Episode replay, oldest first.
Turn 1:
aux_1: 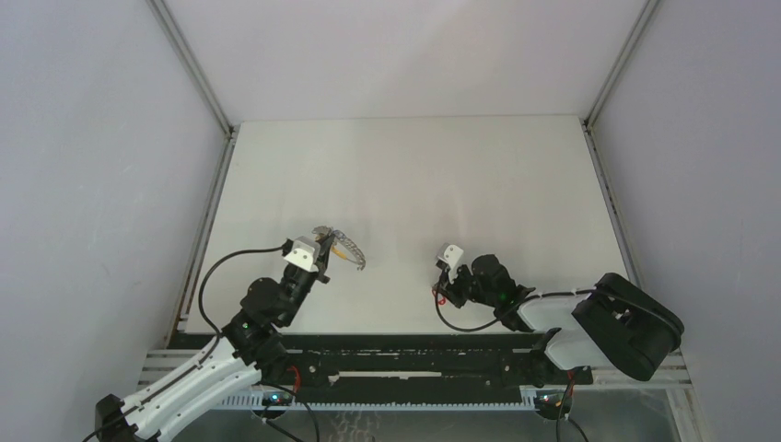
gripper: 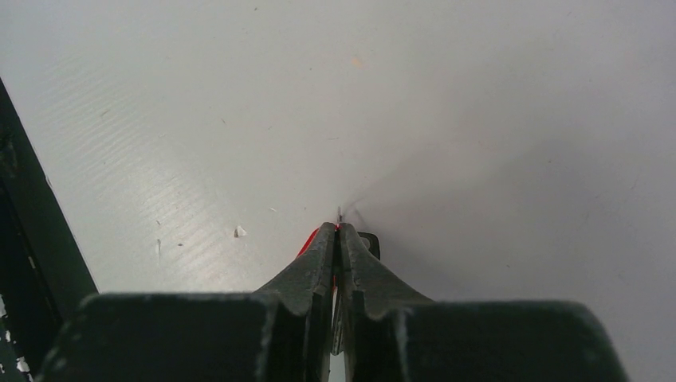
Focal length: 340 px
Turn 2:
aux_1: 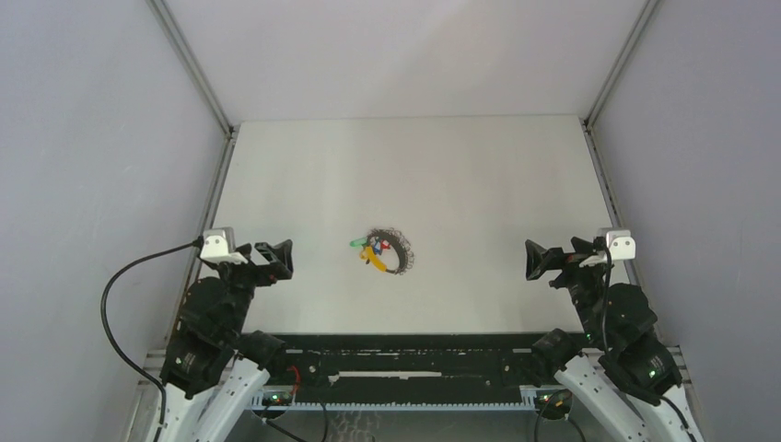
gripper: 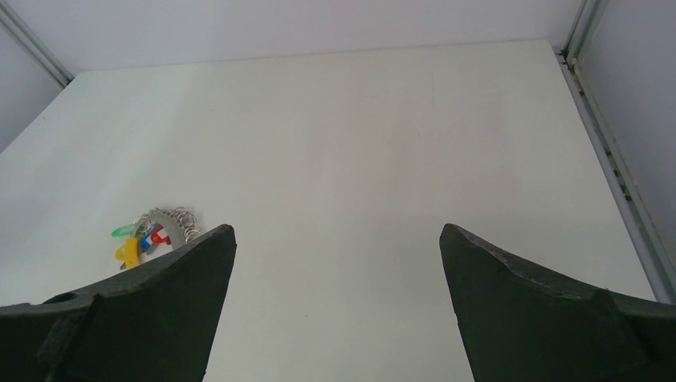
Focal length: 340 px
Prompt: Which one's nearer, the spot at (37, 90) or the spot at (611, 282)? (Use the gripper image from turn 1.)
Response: I'd say the spot at (611, 282).

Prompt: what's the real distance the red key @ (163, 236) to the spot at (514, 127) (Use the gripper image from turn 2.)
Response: My estimate is 55.6 centimeters.

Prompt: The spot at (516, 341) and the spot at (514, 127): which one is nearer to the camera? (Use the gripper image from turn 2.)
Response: The spot at (516, 341) is closer to the camera.

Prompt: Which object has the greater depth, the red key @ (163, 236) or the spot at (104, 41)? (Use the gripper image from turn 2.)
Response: It would be the spot at (104, 41).

